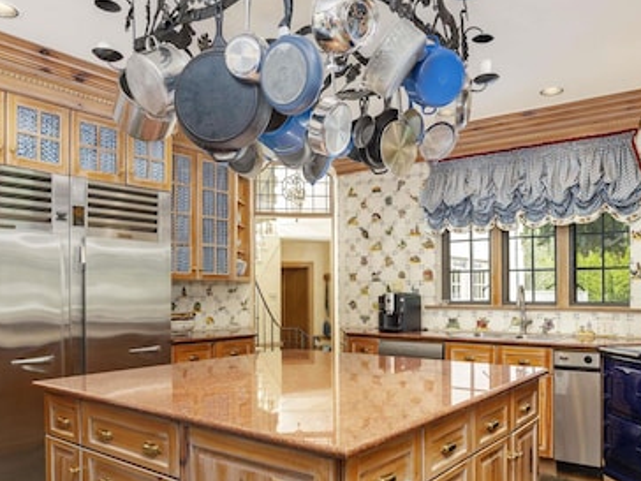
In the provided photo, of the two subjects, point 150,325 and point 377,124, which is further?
point 150,325

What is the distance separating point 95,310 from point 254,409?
210 centimetres

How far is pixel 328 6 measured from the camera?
1.74m

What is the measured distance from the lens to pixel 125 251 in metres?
3.67

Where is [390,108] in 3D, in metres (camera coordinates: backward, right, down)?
(-2.37, 0.29, -0.53)

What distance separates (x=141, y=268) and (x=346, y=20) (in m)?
2.48

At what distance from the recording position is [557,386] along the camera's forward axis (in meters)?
3.73

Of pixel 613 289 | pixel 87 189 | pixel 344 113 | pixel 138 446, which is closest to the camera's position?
pixel 138 446

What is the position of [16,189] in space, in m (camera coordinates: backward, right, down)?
(-3.26, -1.65, -0.27)

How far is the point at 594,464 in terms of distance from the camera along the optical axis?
3540 millimetres

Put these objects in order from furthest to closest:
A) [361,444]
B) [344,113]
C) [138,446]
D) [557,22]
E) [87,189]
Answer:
[87,189] → [557,22] → [344,113] → [138,446] → [361,444]

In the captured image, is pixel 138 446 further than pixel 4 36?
No

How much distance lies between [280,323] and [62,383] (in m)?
6.95

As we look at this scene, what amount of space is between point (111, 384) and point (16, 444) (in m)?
1.43

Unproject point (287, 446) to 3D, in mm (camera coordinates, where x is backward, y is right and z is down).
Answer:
(-1422, -81, 525)

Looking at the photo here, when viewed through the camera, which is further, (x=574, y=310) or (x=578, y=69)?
(x=574, y=310)

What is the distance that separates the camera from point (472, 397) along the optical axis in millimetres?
1848

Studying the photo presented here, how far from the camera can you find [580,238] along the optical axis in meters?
4.42

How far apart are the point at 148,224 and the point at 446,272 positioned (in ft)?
8.53

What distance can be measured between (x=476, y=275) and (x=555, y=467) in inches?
68.2

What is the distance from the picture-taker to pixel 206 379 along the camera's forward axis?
2279mm

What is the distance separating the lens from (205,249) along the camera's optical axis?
466cm

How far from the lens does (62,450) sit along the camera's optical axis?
2.15 m
